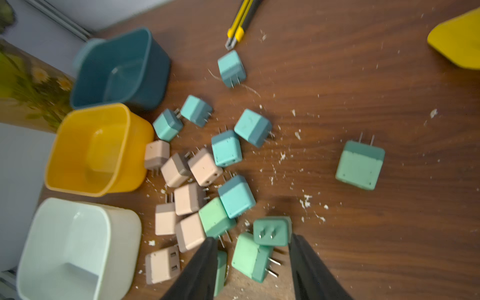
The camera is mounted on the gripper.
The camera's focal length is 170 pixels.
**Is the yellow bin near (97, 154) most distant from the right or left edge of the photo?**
Right.

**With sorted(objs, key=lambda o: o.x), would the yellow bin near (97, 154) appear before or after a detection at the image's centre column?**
Before.

